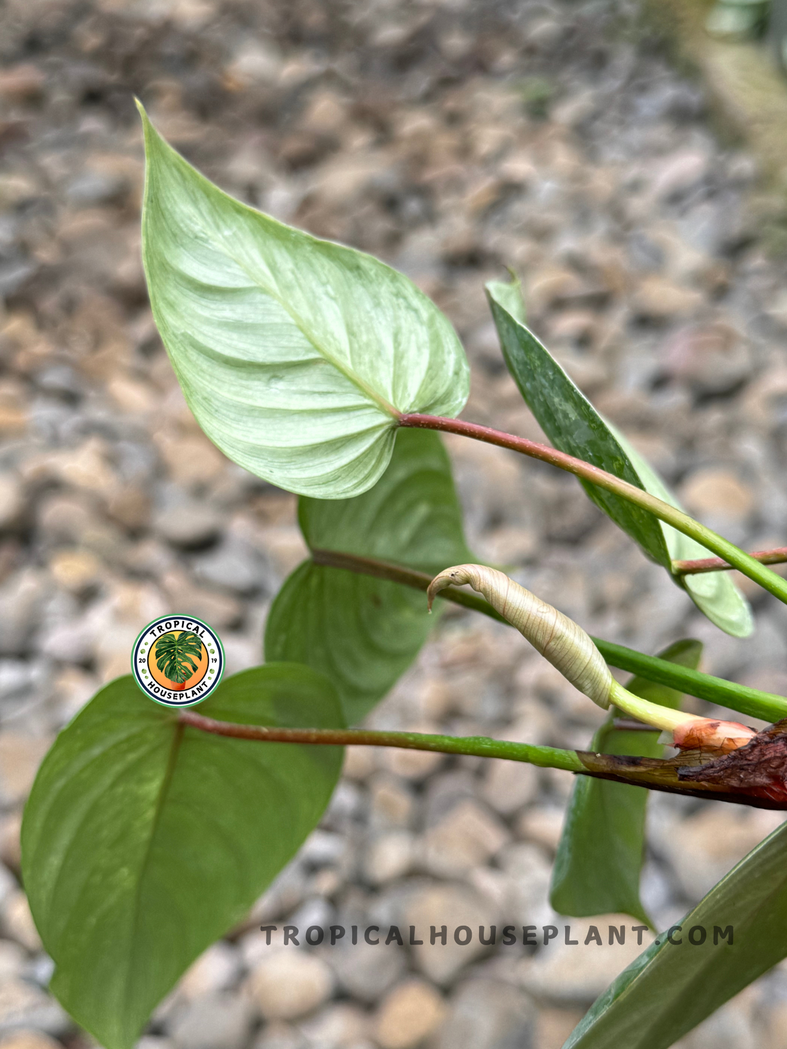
> closer one? the rolled new leaf at pixel <536, 627> / pixel <194, 214>
The rolled new leaf at pixel <536, 627>.
> Estimate how far from the lens the green stem at pixel <392, 738> is.
39 centimetres.
> So is pixel <325, 771> further from the camera than 30 centimetres, would you say?
Yes.
> Depth of the silver-green leaf at pixel <287, 337> from the viewer?
43 centimetres.
> Estimate depth: pixel <270, 422>.
41 centimetres.
> Give me the depth of pixel <431, 384>.
45 centimetres.
